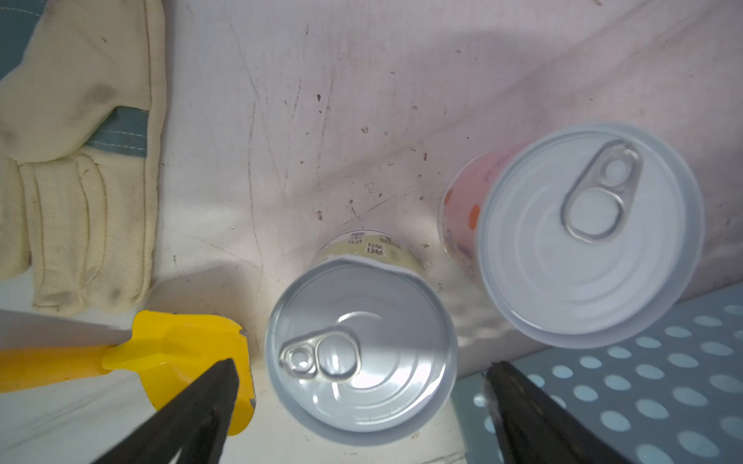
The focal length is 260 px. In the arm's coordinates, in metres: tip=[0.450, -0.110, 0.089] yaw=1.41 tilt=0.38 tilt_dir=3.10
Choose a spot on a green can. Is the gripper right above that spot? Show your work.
Green can: pixel (362, 349)
Going straight down, the gripper lands at: (366, 363)
Error right in the image ≈ -0.002 m
Error up in the image ≈ 0.006 m
Image right, in the arm's axes = (cos(yaw), sin(yaw)) = (cos(1.41), sin(1.41)) = (0.160, 0.987)
Image up, in the arm's axes = (-sin(yaw), cos(yaw)) = (-0.987, 0.160)
Move = error right * image right + error up * image up = -0.002 * (0.160, 0.987) + 0.006 * (-0.987, 0.160) = (-0.006, -0.001) m
New position = tip + move = (0.450, -0.110) + (-0.006, -0.001) = (0.444, -0.111) m
Distance to move = sqrt((-0.006)^2 + (-0.001)^2) = 0.006 m
Lined up (within 0.02 m)? 0.006 < 0.02, so yes
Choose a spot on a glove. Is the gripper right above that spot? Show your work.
Glove: pixel (80, 161)
Going straight down, the gripper lands at: (366, 363)
Error right in the image ≈ -0.161 m
Error up in the image ≈ 0.080 m
Image right, in the arm's axes = (cos(yaw), sin(yaw)) = (cos(1.41), sin(1.41)) = (0.160, 0.987)
Image up, in the arm's axes = (-sin(yaw), cos(yaw)) = (-0.987, 0.160)
Move = error right * image right + error up * image up = -0.161 * (0.160, 0.987) + 0.080 * (-0.987, 0.160) = (-0.105, -0.146) m
New position = tip + move = (0.450, -0.110) + (-0.105, -0.146) = (0.345, -0.256) m
Distance to move = sqrt((-0.105)^2 + (-0.146)^2) = 0.180 m
Lined up (within 0.02 m)? 0.180 >= 0.02, so no
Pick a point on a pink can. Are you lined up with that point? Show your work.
Pink can: pixel (586, 237)
Going straight down, the gripper lands at: (366, 363)
Error right in the image ≈ 0.077 m
Error up in the image ≈ 0.048 m
Image right, in the arm's axes = (cos(yaw), sin(yaw)) = (cos(1.41), sin(1.41)) = (0.160, 0.987)
Image up, in the arm's axes = (-sin(yaw), cos(yaw)) = (-0.987, 0.160)
Move = error right * image right + error up * image up = 0.077 * (0.160, 0.987) + 0.048 * (-0.987, 0.160) = (-0.035, 0.084) m
New position = tip + move = (0.450, -0.110) + (-0.035, 0.084) = (0.415, -0.026) m
Distance to move = sqrt((-0.035)^2 + 0.084^2) = 0.091 m
Lined up (within 0.02 m)? 0.091 >= 0.02, so no
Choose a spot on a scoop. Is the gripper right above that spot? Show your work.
Scoop: pixel (181, 353)
Going straight down, the gripper lands at: (366, 363)
Error right in the image ≈ -0.121 m
Error up in the image ≈ -0.031 m (measured in the arm's xy plane; from this camera angle, the point appears above the landing spot)
Image right, in the arm's axes = (cos(yaw), sin(yaw)) = (cos(1.41), sin(1.41)) = (0.160, 0.987)
Image up, in the arm's axes = (-sin(yaw), cos(yaw)) = (-0.987, 0.160)
Move = error right * image right + error up * image up = -0.121 * (0.160, 0.987) + (-0.031) * (-0.987, 0.160) = (0.011, -0.124) m
New position = tip + move = (0.450, -0.110) + (0.011, -0.124) = (0.461, -0.234) m
Distance to move = sqrt(0.011^2 + (-0.124)^2) = 0.124 m
Lined up (within 0.02 m)? 0.124 >= 0.02, so no
